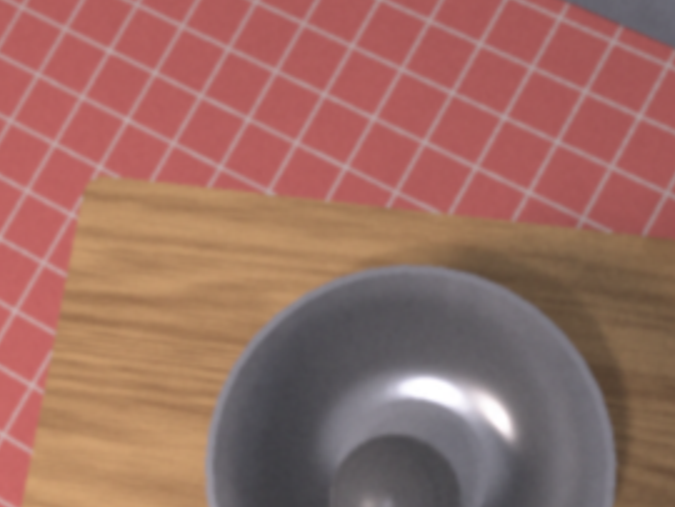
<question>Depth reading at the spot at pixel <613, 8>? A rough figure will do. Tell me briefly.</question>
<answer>Close to 1393 mm.</answer>
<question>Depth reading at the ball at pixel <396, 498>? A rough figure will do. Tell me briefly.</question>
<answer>Close to 411 mm.</answer>
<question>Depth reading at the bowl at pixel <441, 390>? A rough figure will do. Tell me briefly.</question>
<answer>Close to 472 mm.</answer>
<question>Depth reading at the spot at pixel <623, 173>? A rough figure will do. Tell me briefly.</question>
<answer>Close to 494 mm.</answer>
